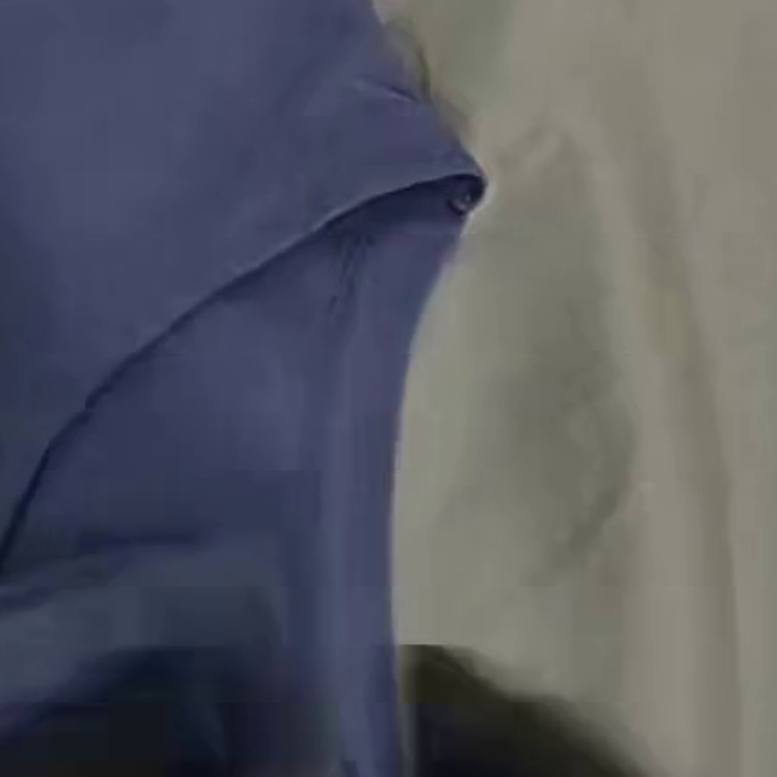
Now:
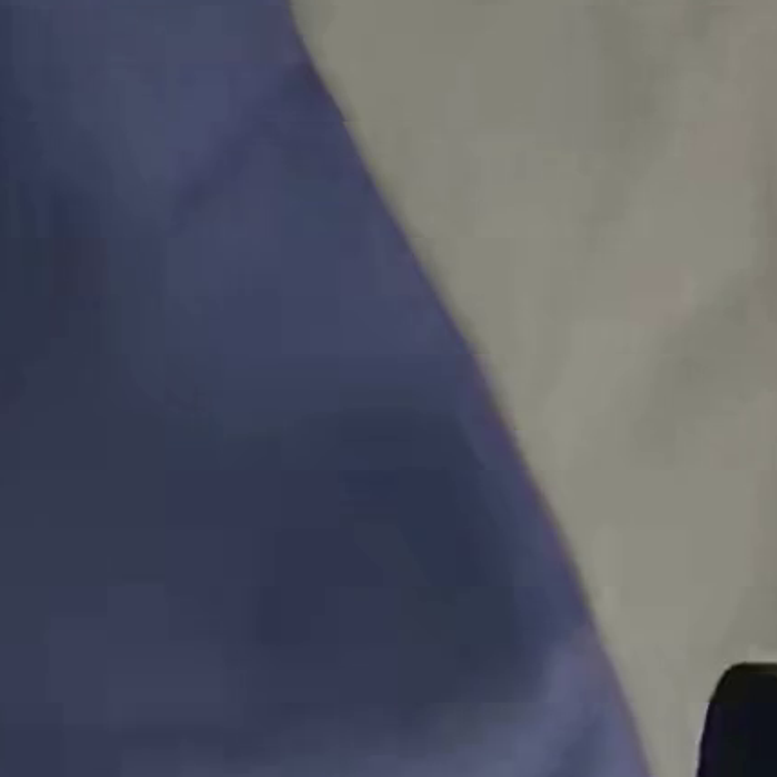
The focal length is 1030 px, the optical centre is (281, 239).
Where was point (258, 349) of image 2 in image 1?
out of view
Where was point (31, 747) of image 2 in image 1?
out of view
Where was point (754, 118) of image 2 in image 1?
out of view
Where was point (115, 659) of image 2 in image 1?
out of view
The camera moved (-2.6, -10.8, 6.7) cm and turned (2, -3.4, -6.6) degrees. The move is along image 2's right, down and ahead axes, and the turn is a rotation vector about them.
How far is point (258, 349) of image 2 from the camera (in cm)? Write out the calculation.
Match in image 1: out of view, so can't triangulate
Depth by eye ≈ 18.5 cm
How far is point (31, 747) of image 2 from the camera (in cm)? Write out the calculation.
Match in image 1: out of view, so can't triangulate
Depth by eye ≈ 15.0 cm
